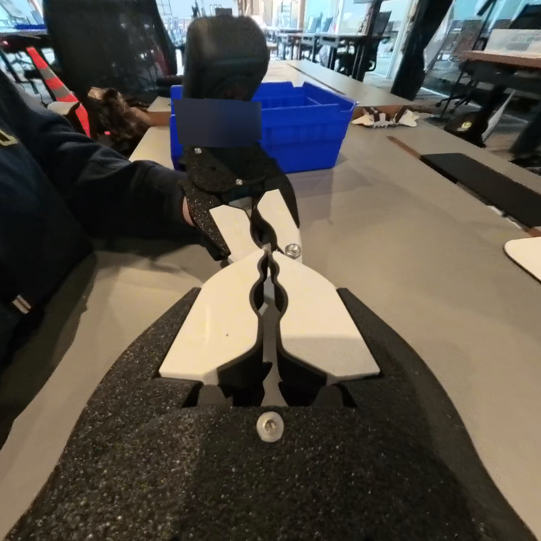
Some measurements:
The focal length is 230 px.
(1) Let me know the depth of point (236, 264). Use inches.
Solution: 4.3 in
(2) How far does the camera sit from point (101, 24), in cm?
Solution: 101.3 cm
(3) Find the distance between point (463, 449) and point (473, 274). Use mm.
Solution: 277 mm
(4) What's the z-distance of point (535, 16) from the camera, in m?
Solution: 2.687 m
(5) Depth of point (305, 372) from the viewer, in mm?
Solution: 66 mm
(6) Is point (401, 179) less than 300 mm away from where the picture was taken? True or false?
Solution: false
